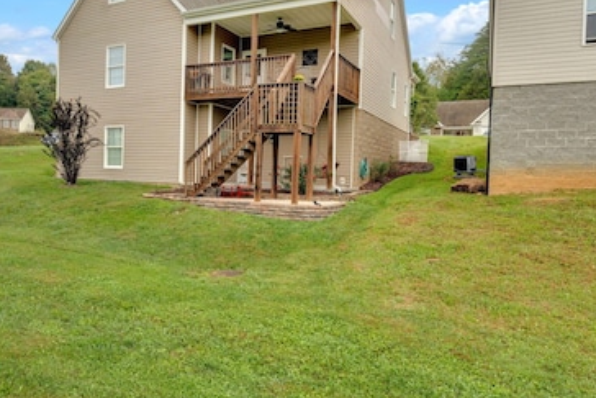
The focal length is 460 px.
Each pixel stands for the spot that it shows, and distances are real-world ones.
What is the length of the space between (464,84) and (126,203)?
4991 centimetres

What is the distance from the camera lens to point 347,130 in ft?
50.9

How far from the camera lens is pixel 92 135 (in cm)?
1598

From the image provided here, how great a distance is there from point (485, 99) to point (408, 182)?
1646 inches

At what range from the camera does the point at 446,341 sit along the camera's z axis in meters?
4.96

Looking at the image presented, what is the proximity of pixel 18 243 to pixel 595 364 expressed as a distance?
893 cm

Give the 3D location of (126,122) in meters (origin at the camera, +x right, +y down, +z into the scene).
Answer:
(-6.16, -2.77, 15.66)

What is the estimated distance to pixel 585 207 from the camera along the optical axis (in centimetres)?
969

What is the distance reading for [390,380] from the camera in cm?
395

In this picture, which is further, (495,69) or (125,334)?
(495,69)

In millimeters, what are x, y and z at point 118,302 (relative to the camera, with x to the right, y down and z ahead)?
(-2122, 1213, 5186)

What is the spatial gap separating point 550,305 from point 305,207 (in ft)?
19.4

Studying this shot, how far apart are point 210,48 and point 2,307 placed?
40.4ft

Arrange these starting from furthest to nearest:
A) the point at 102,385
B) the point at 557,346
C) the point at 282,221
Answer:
the point at 282,221
the point at 557,346
the point at 102,385

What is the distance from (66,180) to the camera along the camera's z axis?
15004 millimetres

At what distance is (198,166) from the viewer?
44.5ft

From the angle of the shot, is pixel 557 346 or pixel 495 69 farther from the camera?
pixel 495 69

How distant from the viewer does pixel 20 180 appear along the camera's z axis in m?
15.9

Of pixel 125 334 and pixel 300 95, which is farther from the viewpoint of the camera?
pixel 300 95

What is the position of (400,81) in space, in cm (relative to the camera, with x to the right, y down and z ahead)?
(431, -522, 2116)

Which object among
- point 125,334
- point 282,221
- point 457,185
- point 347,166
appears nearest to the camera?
point 125,334

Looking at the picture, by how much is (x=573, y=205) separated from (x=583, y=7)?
4752mm

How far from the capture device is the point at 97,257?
7692 mm
